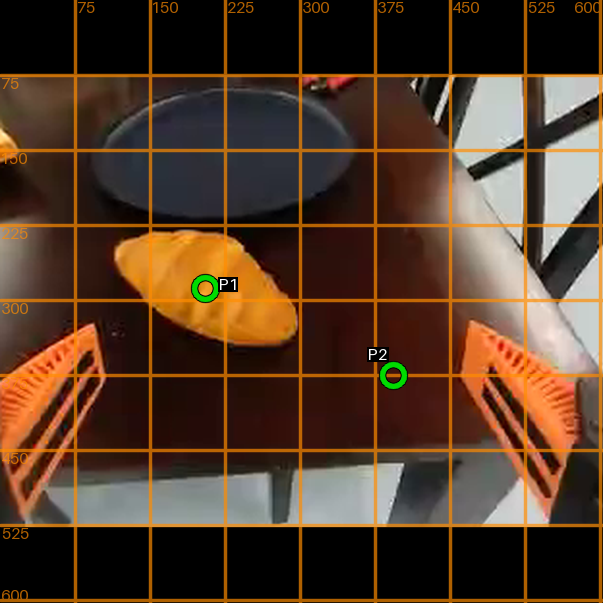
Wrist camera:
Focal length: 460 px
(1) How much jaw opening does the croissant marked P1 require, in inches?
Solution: 2.6 inches
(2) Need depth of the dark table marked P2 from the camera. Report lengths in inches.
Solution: 11.0 inches
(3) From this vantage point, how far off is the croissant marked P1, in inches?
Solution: 11.1 inches
